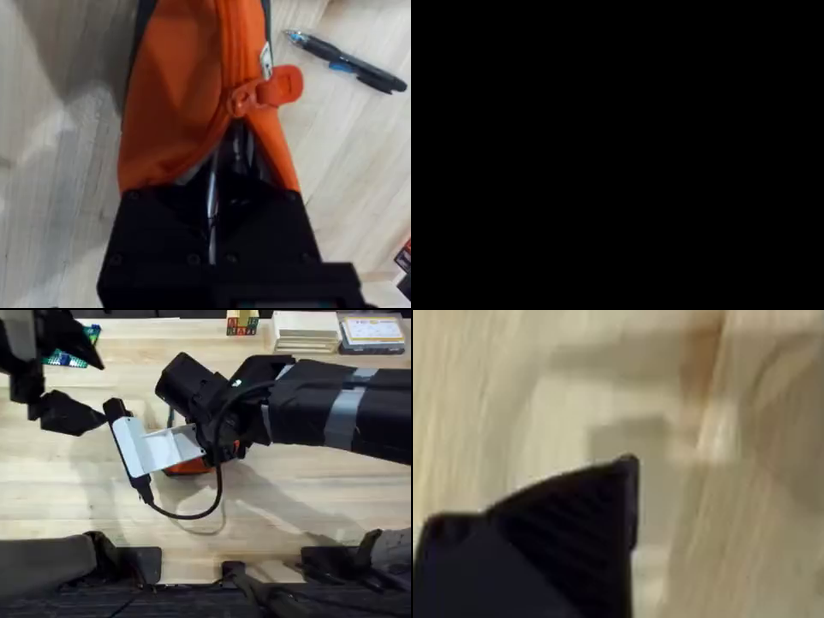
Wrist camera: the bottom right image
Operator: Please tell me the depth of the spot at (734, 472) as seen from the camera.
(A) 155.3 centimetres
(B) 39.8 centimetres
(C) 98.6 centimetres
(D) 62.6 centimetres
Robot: (B)
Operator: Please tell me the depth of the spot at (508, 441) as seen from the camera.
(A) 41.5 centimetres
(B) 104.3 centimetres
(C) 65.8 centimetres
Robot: (A)
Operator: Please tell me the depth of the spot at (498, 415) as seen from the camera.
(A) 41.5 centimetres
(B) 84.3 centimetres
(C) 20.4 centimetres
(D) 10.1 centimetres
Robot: (A)
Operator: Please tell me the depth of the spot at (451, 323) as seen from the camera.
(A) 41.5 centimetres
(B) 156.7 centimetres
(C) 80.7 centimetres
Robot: (A)
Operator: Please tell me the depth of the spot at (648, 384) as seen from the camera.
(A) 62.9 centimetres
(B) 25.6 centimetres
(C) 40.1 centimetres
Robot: (C)
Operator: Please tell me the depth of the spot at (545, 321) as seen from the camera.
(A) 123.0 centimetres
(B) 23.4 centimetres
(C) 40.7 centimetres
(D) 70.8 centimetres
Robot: (C)
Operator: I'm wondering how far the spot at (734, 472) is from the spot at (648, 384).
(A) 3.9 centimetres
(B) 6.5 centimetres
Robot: (B)
